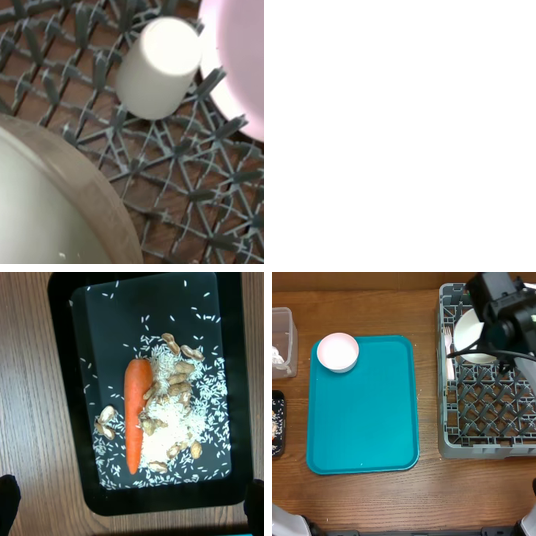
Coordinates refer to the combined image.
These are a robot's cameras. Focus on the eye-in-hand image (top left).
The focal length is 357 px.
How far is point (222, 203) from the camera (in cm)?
40.4
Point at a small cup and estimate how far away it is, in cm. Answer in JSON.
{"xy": [162, 66], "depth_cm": 30.5}
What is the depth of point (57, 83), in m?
0.407
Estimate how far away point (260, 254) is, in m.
0.403
